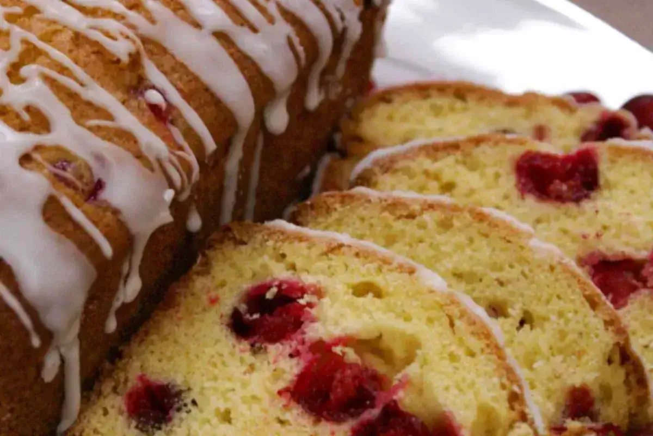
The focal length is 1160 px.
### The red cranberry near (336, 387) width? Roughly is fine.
17 millimetres

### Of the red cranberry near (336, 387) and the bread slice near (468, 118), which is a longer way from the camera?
the bread slice

